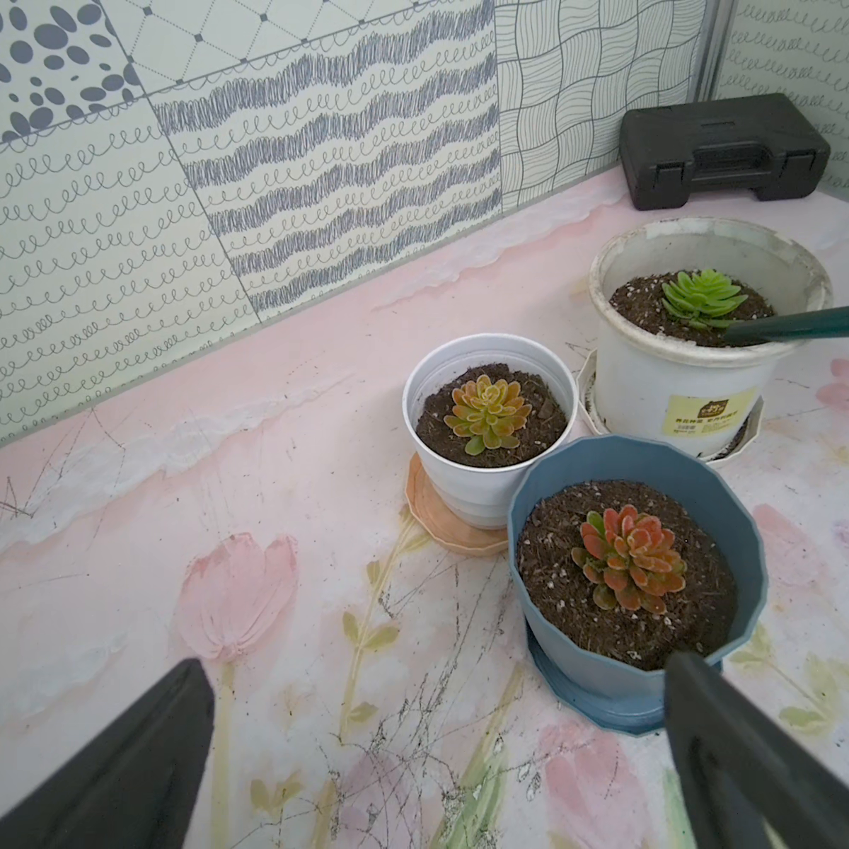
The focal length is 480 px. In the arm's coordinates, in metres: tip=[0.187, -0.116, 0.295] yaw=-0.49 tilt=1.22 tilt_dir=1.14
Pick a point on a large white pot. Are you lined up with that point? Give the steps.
Large white pot: at (650, 376)
Where the gripper would land if lowered vertically: (513, 821)
Offset right in the picture ≈ 0.136 m
Offset up in the picture ≈ 0.239 m
Picture right, in the arm's axes = (cos(yaw), sin(yaw)) = (cos(-0.49), sin(-0.49)) = (0.882, -0.471)
Picture up, in the arm's axes = (-sin(yaw), cos(yaw)) = (0.471, 0.882)
Move = offset right * picture right + offset up * picture up = 0.136 * (0.882, -0.471) + 0.239 * (0.471, 0.882) = (0.233, 0.147) m
New position = tip + move = (0.187, -0.116) + (0.233, 0.147) = (0.420, 0.031) m
Distance to move = sqrt(0.233^2 + 0.147^2) = 0.275 m
Lined up (within 0.02 m)? 0.275 >= 0.02, so no
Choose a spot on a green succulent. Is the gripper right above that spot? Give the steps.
Green succulent: at (703, 295)
Where the gripper would land if lowered vertically: (513, 821)
Offset right in the picture ≈ 0.190 m
Offset up in the picture ≈ 0.294 m
Picture right, in the arm's axes = (cos(yaw), sin(yaw)) = (cos(-0.49), sin(-0.49)) = (0.882, -0.471)
Picture up, in the arm's axes = (-sin(yaw), cos(yaw)) = (0.471, 0.882)
Move = offset right * picture right + offset up * picture up = 0.190 * (0.882, -0.471) + 0.294 * (0.471, 0.882) = (0.306, 0.170) m
New position = tip + move = (0.187, -0.116) + (0.306, 0.170) = (0.493, 0.054) m
Distance to move = sqrt(0.306^2 + 0.170^2) = 0.350 m
Lined up (within 0.02 m)? 0.350 >= 0.02, so no
